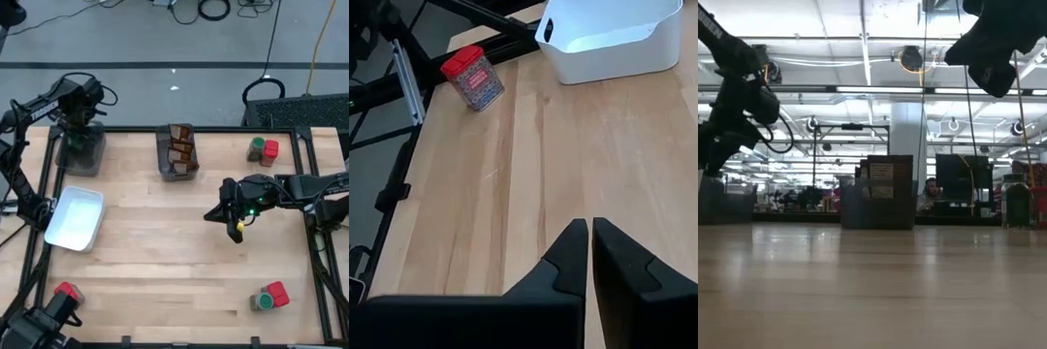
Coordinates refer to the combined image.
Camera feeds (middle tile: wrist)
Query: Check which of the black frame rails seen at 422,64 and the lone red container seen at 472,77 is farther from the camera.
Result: That would be the black frame rails.
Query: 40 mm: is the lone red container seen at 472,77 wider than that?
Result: yes
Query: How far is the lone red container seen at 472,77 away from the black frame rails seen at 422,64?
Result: My estimate is 18.3 cm.
